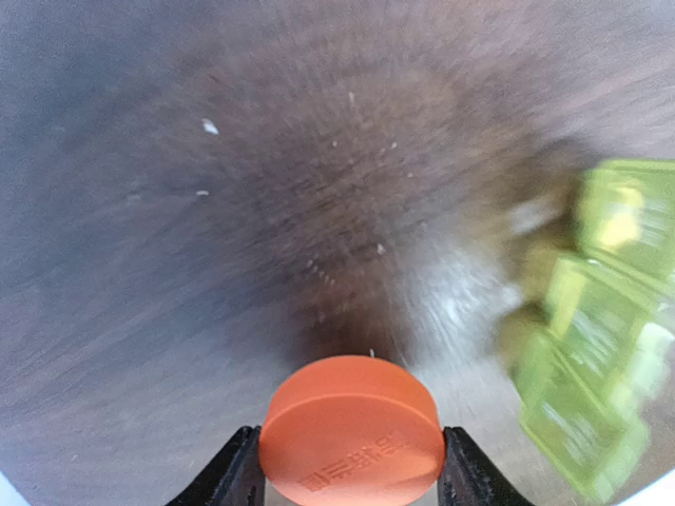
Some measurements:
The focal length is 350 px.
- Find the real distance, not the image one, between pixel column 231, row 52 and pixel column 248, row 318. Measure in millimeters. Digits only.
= 90
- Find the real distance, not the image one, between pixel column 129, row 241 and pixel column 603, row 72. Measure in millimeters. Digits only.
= 182
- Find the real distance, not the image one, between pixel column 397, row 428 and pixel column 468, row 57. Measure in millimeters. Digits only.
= 107
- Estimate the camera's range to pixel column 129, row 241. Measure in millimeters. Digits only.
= 115
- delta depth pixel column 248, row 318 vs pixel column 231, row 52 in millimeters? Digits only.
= 24
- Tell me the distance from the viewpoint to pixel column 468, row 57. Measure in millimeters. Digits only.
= 93
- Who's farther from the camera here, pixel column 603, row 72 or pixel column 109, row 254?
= pixel column 109, row 254
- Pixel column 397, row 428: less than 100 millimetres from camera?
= Yes.
